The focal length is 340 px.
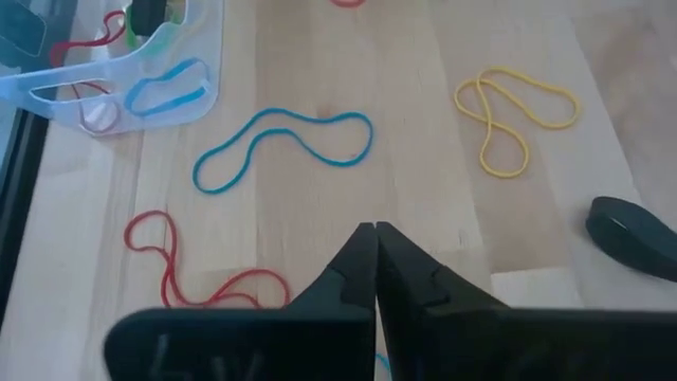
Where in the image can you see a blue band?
(279,131)

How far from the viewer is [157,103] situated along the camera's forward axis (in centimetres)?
27.1

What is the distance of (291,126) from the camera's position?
249mm

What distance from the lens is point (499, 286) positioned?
19.4cm

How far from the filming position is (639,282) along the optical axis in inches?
7.28

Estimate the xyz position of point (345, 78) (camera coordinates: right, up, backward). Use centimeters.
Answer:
(0.6, 8.3, -25.6)

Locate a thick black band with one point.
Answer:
(635, 233)

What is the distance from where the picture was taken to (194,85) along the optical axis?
0.27m

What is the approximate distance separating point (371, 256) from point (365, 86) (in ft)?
0.63

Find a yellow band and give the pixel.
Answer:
(526,111)

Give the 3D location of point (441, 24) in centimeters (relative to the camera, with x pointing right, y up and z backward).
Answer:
(7.9, 12.6, -25.9)

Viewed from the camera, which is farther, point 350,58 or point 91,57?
point 91,57

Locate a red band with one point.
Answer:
[170,268]

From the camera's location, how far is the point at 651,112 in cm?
21.4

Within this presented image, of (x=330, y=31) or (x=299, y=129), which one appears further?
(x=330, y=31)

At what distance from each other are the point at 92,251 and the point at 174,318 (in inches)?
10.25

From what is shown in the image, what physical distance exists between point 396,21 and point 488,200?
155mm

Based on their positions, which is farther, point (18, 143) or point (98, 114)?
point (18, 143)

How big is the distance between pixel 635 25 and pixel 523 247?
0.588 feet

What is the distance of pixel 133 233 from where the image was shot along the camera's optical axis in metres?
0.24

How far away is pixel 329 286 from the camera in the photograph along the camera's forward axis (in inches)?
2.66
